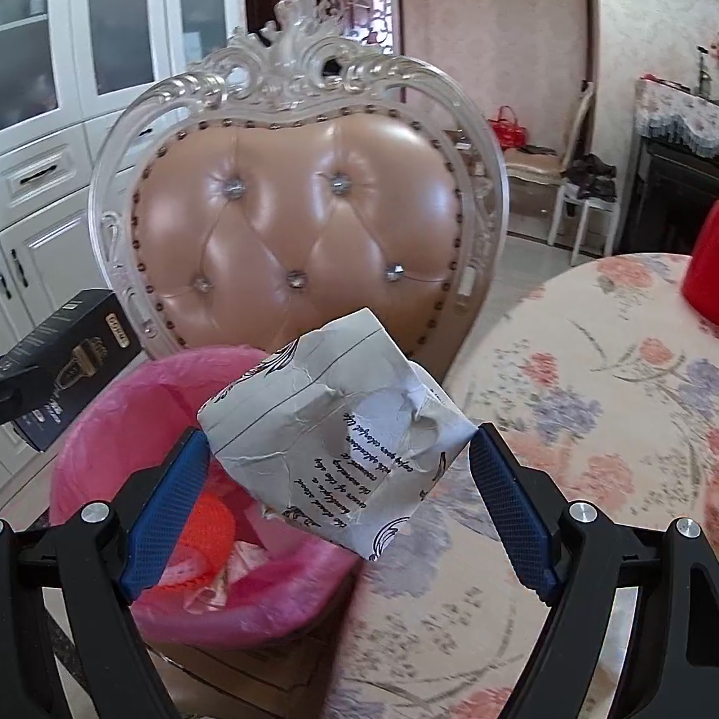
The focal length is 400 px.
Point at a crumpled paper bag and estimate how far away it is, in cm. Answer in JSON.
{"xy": [331, 427], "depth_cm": 10.2}
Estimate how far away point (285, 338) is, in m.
0.51
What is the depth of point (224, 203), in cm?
44.0
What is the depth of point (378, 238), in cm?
46.3
